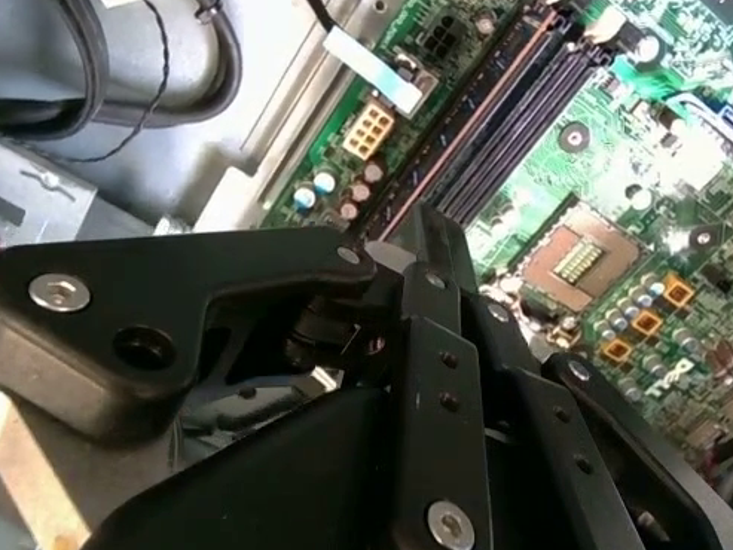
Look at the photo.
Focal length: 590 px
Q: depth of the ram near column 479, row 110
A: Roughly 0.183 meters.
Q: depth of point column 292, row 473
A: Roughly 0.070 meters.
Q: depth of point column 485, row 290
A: Roughly 0.250 meters.
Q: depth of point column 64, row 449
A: Roughly 0.067 meters.
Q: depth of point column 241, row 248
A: Roughly 0.099 meters.
